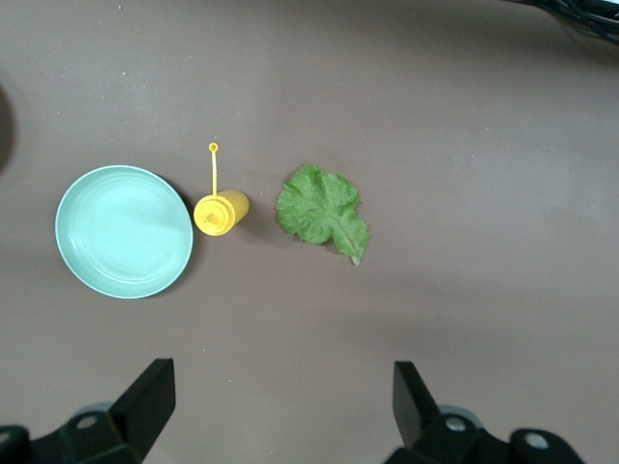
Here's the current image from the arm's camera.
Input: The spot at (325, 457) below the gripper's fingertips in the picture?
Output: Yes.
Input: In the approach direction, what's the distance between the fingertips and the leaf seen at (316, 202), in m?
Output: 0.390 m ahead.
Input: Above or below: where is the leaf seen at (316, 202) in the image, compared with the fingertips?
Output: In the image, the leaf seen at (316, 202) is above the fingertips.
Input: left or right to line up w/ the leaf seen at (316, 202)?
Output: Right.
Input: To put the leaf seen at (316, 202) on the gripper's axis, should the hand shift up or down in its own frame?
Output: Shift up.
